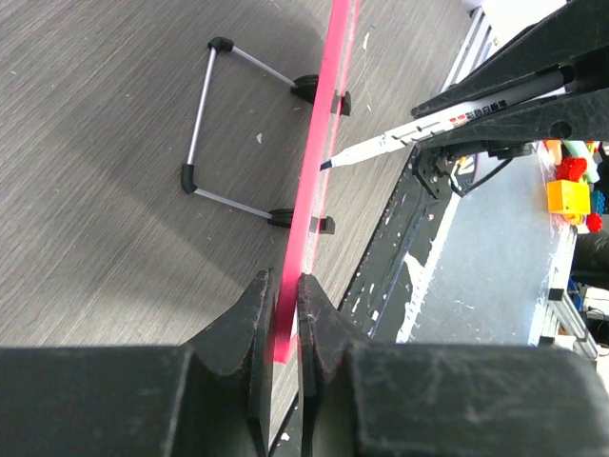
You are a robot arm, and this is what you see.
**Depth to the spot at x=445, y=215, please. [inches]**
Looks like 25 inches.

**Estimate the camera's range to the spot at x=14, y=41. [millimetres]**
Roughly 281 millimetres from the viewpoint.

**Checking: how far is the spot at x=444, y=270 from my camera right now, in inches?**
Depth: 24 inches.

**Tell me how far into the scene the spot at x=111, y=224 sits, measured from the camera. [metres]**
Somewhere near 0.32 metres.

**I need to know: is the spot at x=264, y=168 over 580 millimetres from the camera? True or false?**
false

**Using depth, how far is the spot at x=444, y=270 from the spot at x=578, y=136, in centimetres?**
roughly 47 centimetres

